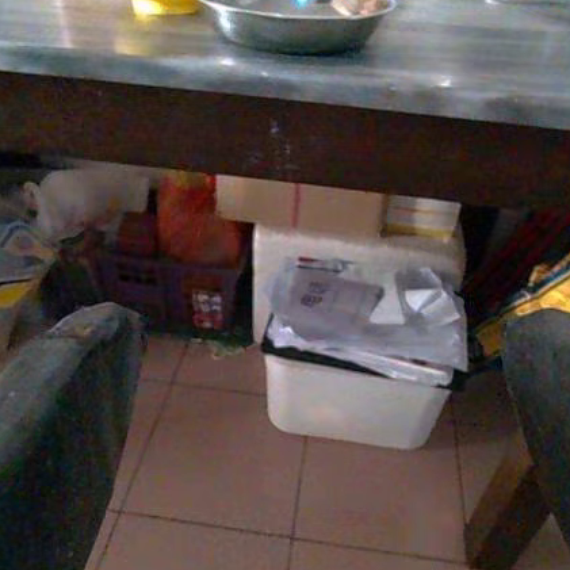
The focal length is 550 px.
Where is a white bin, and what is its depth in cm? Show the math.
Pixel: (314, 400)
Edges: (267, 387), (433, 426)
Size in the image = sqrt((433 - 267)^2 + (426 - 387)^2) = 171 px
Real size: about 29.0 cm
Depth = focal length * real size / size in the image = 550 * 29.0 / 171 = 93.3 cm
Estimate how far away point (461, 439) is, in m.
1.010
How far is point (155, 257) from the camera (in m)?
1.062
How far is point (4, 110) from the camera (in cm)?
44.9
